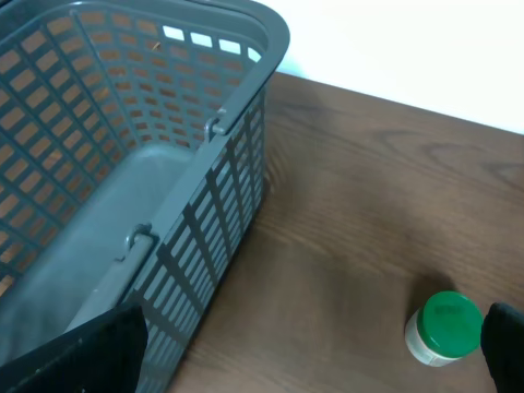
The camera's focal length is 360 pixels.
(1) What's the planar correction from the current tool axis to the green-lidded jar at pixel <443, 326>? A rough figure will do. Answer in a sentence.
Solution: The gripper should go 140 millimetres to the right and 216 millimetres down.
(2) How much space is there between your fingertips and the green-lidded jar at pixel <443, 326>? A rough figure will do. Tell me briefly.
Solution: 329 millimetres, roughly.
